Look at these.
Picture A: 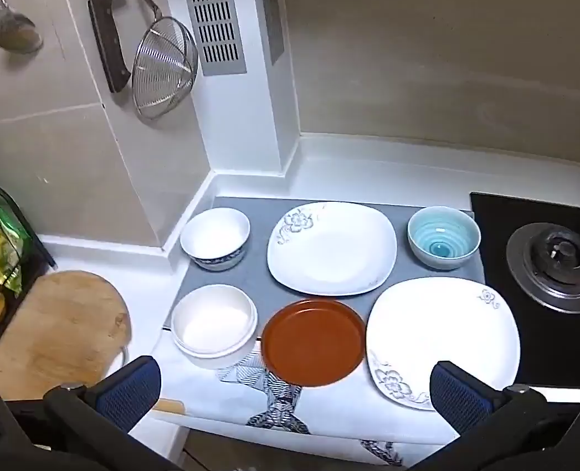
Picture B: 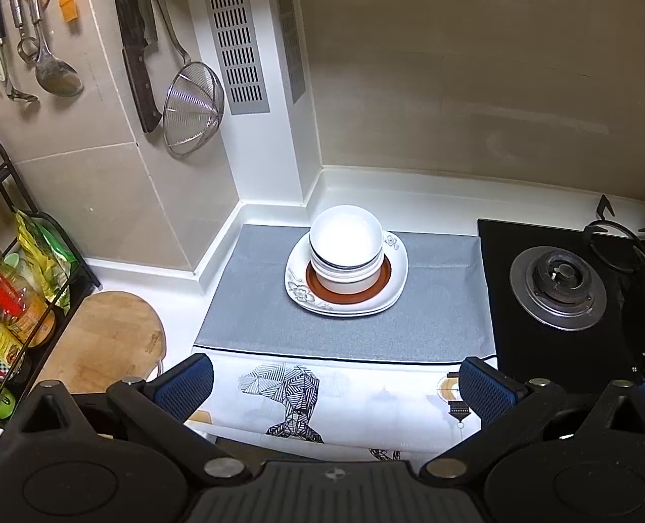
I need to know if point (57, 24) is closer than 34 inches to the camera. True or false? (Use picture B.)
true
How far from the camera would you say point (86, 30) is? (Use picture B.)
14.2 inches
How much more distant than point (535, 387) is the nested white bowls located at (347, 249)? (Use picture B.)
20.5 inches
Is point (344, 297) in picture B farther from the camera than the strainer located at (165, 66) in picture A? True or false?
true
